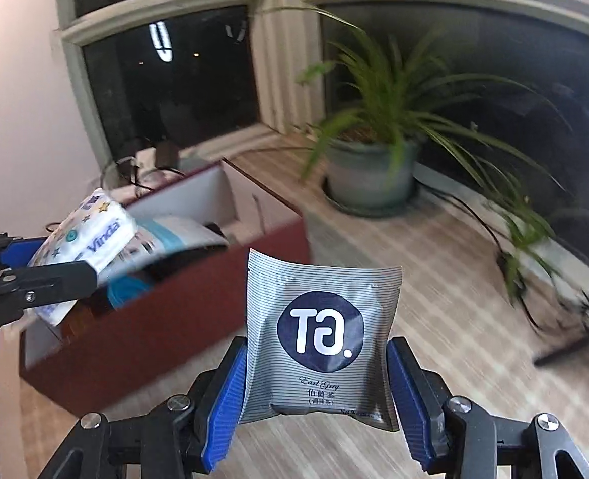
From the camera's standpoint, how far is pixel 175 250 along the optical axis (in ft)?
0.939

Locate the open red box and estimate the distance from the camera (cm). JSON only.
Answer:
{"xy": [175, 315], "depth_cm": 25.0}

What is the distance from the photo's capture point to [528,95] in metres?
0.274

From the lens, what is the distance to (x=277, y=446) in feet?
0.700

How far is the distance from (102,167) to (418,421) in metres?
0.635

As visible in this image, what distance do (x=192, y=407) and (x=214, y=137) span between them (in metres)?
0.687

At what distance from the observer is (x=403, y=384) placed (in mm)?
86

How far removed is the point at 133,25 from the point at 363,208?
1.807 ft

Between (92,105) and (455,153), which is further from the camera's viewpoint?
(92,105)

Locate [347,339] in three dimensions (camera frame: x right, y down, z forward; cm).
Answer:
(2.1, 4.0, 11.9)

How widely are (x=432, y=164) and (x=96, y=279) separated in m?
0.505

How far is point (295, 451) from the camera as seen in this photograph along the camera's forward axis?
209mm

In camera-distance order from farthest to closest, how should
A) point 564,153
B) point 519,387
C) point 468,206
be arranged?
point 468,206
point 564,153
point 519,387

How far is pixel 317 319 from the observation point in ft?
0.411

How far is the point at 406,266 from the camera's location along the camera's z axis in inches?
13.96

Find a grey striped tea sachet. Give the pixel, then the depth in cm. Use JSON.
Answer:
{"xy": [321, 341], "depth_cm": 11.9}

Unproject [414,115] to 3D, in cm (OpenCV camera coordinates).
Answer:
(14.8, -16.1, 35.3)

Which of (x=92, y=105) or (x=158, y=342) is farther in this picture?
(x=92, y=105)

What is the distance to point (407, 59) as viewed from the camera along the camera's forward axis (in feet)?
1.369
